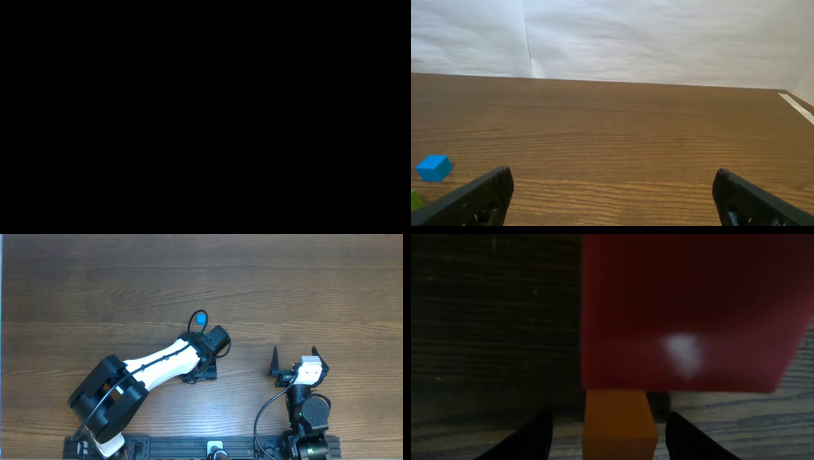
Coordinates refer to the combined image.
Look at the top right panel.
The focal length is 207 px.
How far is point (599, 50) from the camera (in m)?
0.590
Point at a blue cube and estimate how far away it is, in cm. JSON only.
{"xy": [434, 168], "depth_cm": 28.8}
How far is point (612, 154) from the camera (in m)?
0.366
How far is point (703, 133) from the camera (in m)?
0.435
